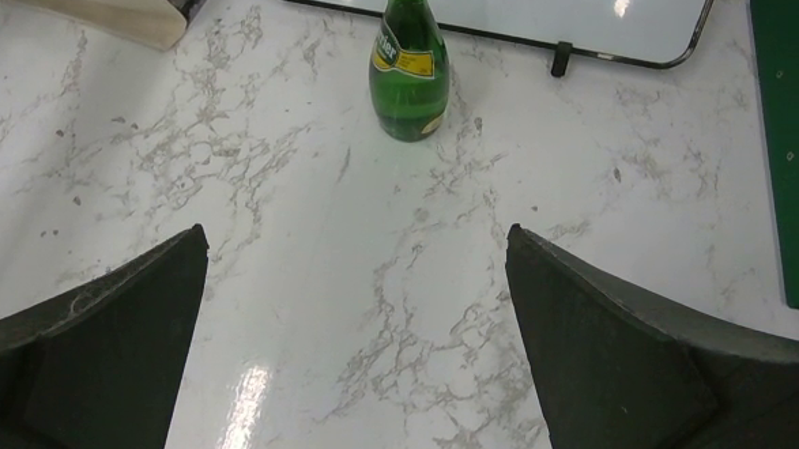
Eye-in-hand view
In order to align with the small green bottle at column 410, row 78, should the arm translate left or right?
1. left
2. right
2. right
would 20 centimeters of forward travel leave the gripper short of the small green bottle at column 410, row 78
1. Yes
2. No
1. Yes
